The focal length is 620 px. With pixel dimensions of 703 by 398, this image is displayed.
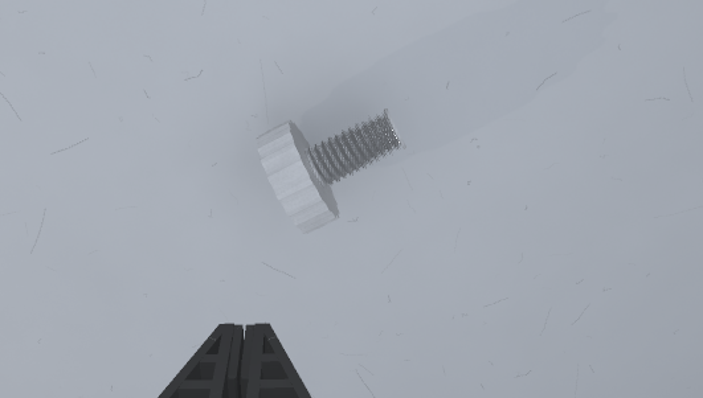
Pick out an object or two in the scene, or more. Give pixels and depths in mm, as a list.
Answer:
- bolt (321, 165): 210 mm

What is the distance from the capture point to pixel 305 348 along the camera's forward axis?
0.892 feet

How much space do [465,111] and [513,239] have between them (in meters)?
0.06

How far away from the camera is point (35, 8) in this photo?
19.9cm

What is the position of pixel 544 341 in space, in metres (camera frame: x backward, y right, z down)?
(-0.283, 0.083, 0.062)

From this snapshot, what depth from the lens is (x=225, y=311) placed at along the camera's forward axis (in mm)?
260

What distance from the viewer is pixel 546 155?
0.799ft

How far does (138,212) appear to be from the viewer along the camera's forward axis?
23.6cm

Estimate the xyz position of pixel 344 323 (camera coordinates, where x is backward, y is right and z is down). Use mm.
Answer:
(-268, -3, 53)

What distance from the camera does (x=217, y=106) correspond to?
0.725 ft

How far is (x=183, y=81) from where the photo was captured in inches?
8.49

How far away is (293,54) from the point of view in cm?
21.6
